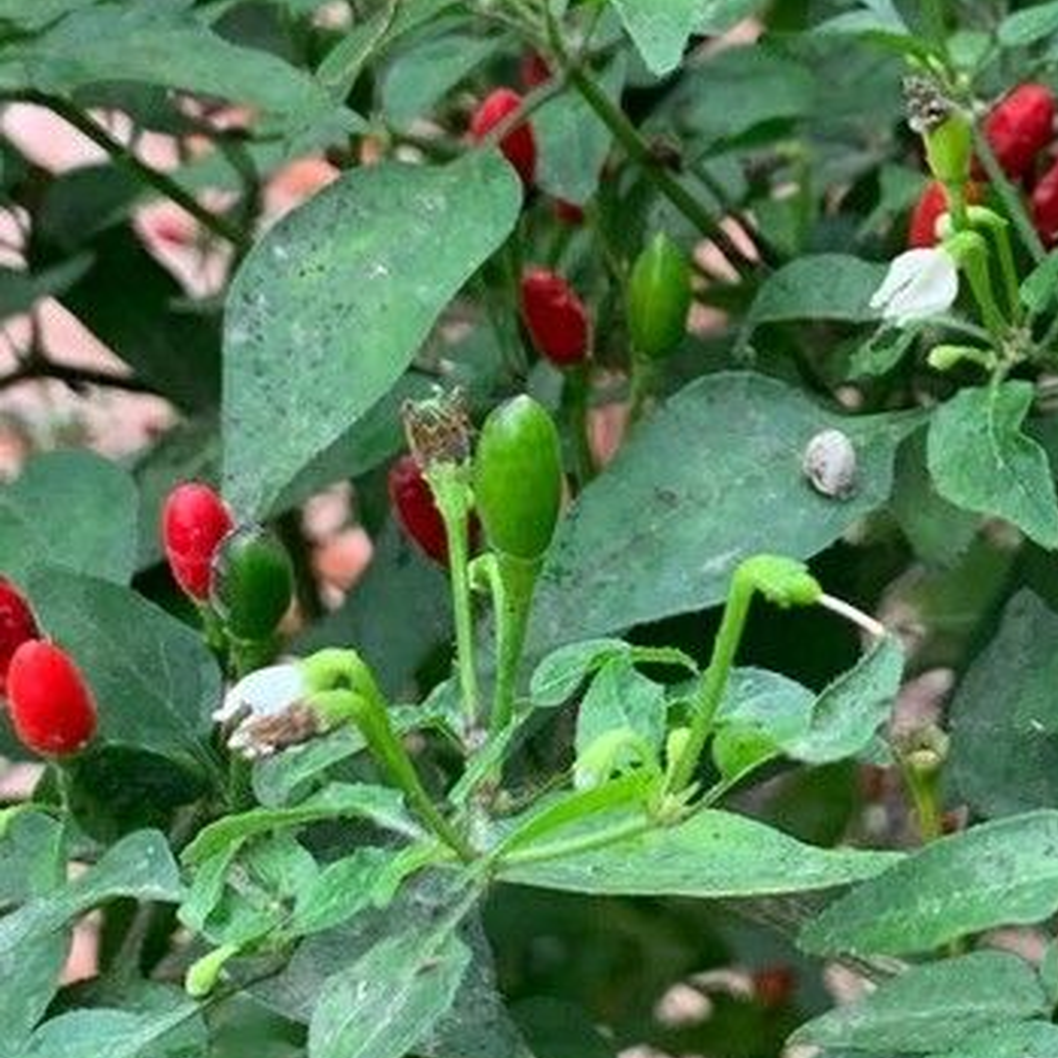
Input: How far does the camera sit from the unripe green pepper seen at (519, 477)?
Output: 19.6 in
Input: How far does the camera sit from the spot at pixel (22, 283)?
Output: 28.3 in
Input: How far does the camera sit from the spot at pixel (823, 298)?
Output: 23.5 in
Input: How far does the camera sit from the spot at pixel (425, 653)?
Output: 25.1 in
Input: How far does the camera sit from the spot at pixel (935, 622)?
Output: 31.0 in
